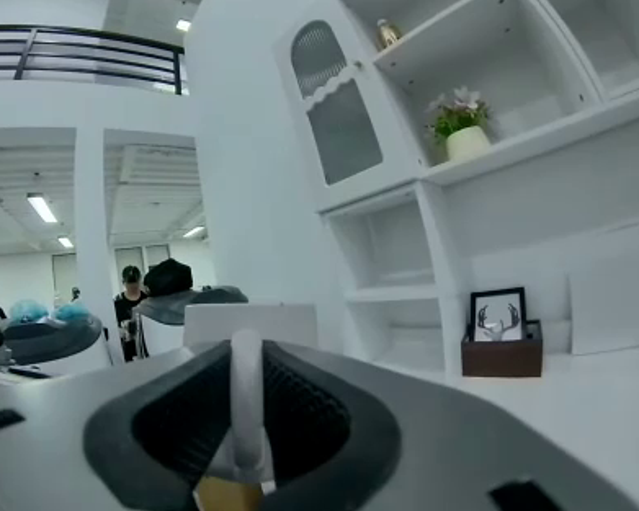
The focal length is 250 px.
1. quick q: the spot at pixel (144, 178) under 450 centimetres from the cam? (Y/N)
Y
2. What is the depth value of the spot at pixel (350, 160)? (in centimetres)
62
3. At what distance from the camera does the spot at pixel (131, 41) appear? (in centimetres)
148
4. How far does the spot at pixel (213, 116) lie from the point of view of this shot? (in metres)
1.55
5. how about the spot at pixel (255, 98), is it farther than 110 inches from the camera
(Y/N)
N
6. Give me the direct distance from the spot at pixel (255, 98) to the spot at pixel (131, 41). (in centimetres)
204
